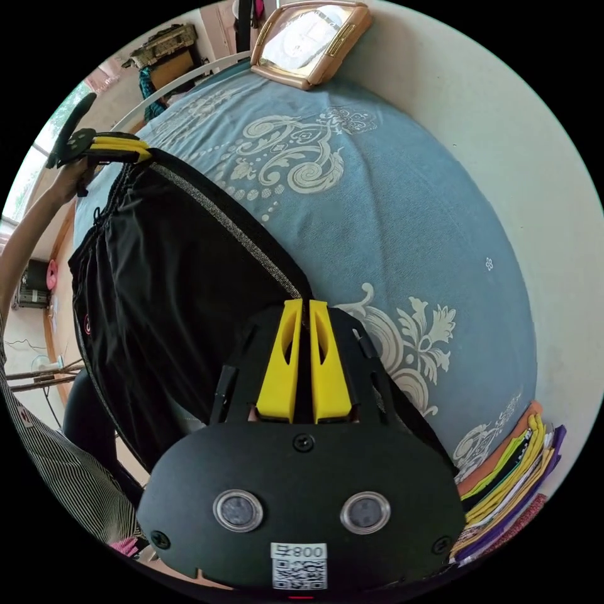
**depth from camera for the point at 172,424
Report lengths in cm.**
around 19.4 cm

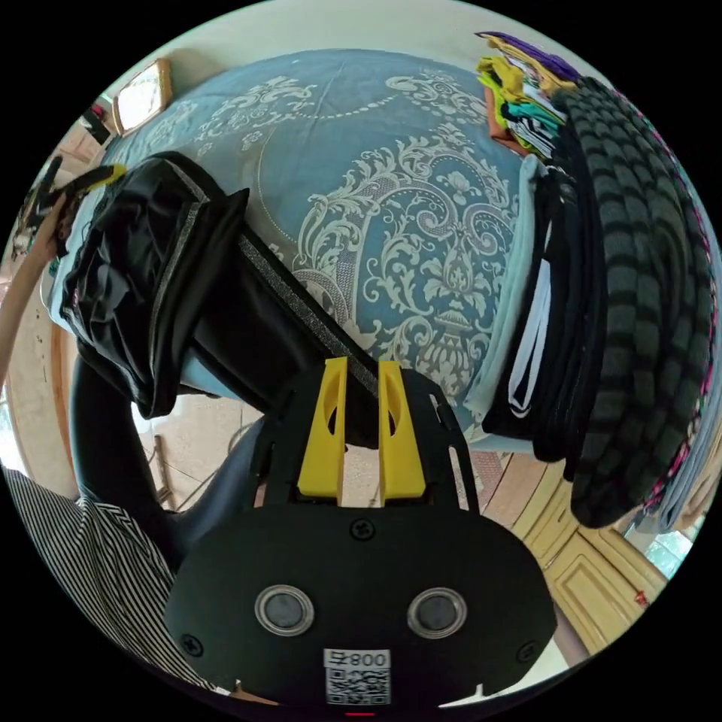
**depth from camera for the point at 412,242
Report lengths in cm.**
around 19.3 cm

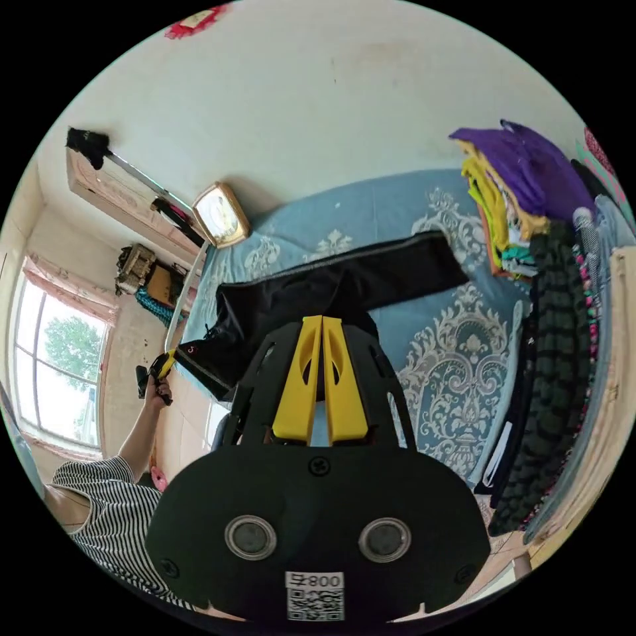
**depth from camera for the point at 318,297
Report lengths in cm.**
around 50.3 cm

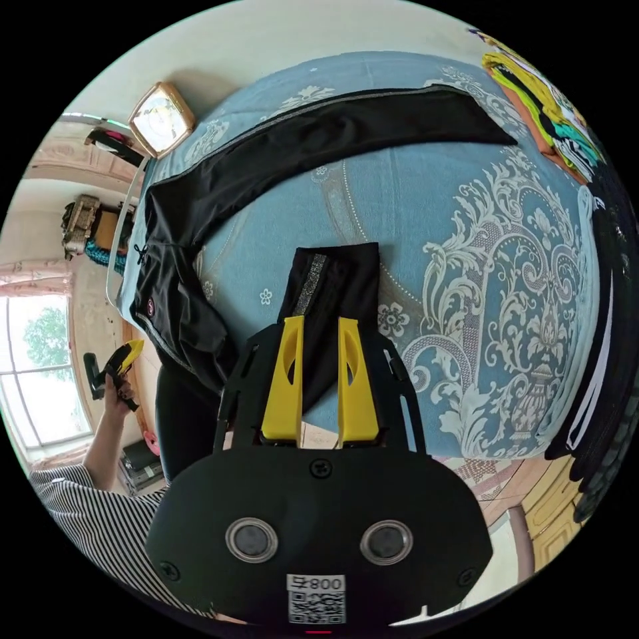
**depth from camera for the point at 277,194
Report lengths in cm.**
around 23.0 cm

